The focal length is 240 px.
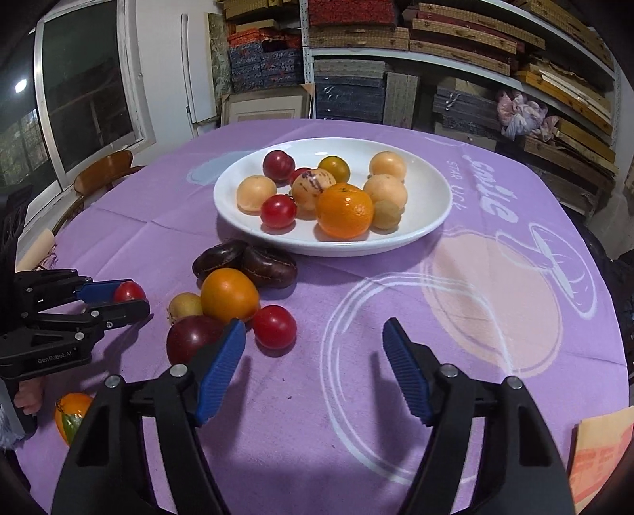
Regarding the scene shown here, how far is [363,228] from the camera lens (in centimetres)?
19.0

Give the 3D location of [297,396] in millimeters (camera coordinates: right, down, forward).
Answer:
(-9, 78, 124)

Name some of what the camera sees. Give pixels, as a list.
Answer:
- orange fruit [71,416]

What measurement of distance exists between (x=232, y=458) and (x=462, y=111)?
1402mm

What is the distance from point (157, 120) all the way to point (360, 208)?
4.799 ft

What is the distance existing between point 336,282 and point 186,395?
5.46 inches

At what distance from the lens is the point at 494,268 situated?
0.184m

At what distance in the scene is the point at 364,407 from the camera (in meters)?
0.117

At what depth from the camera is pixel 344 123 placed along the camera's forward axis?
1.889 ft

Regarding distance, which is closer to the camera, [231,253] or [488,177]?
[231,253]

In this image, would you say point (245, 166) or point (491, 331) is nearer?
point (491, 331)

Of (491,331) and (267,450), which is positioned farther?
(491,331)

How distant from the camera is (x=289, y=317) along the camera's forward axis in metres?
0.140

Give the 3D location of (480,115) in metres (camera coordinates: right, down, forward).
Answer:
(0.841, -0.730, 0.838)

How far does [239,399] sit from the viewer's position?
0.401 ft

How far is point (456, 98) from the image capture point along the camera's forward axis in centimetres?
85.4

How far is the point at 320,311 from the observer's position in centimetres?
16.6

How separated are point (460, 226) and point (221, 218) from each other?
266mm
